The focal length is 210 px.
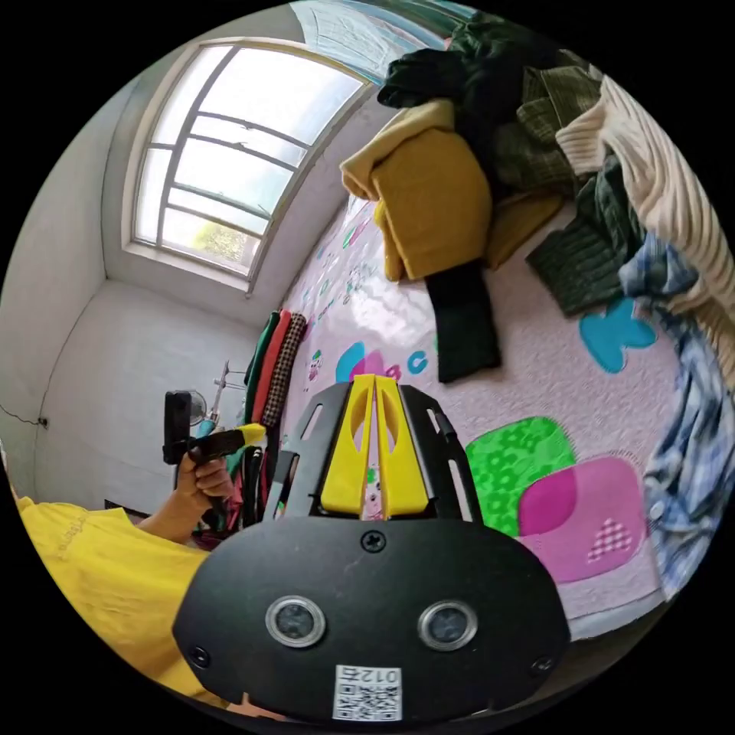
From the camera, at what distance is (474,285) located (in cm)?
30.7

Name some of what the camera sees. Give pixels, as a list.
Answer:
- beige ribbed knit (659,176)
- window (230,153)

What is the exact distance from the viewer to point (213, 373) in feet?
7.172

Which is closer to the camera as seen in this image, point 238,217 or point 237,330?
point 238,217

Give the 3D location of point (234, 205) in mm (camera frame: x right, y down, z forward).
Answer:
(-1340, -1692, 1454)

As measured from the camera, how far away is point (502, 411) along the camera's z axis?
239 millimetres

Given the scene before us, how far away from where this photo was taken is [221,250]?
6.066ft

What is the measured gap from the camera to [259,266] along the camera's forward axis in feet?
6.350

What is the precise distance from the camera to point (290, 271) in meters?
2.060

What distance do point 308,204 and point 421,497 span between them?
7.169 feet

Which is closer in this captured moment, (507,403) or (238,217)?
(507,403)

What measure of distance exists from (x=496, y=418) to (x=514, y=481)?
0.082m

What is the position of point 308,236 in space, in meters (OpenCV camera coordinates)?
(-0.592, -1.343, 1.756)

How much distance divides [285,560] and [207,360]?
289.9 centimetres

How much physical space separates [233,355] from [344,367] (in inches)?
97.47

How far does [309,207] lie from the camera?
1.516 meters

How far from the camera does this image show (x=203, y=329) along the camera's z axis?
220.3 centimetres

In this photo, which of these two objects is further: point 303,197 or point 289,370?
point 303,197
